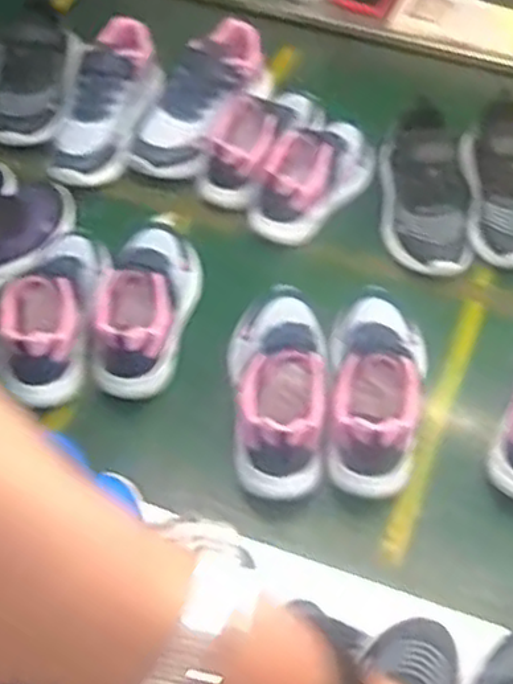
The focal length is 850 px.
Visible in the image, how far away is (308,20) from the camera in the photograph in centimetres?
123.5

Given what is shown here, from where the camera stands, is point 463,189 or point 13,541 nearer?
point 13,541

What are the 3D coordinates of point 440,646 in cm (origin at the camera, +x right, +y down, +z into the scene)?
(14.3, 23.6, 64.1)

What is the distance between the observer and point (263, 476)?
77.8 centimetres

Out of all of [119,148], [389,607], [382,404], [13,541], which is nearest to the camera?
[13,541]

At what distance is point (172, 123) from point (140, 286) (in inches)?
10.41

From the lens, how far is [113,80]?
1.043m

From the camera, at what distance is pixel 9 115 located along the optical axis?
108.3 cm

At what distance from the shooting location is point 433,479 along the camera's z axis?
81.4cm

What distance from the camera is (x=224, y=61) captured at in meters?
1.044

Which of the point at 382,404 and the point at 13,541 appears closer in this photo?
the point at 13,541

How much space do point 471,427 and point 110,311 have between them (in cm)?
37.6

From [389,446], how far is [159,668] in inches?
22.55

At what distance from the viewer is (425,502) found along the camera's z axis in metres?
0.809

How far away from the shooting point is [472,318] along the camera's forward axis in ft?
2.987

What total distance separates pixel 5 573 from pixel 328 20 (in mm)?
1164

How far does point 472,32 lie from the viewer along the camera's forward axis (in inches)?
45.02

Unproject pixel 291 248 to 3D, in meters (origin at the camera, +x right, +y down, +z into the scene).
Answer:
(0.042, -0.107, 0.989)

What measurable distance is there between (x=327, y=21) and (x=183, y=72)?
11.10 inches

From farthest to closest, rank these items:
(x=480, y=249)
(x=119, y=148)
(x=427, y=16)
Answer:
(x=427, y=16)
(x=119, y=148)
(x=480, y=249)

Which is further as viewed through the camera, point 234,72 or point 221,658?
point 234,72

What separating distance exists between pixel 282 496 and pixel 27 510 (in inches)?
24.54

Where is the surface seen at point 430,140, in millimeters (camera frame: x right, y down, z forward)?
(197, -225, 959)
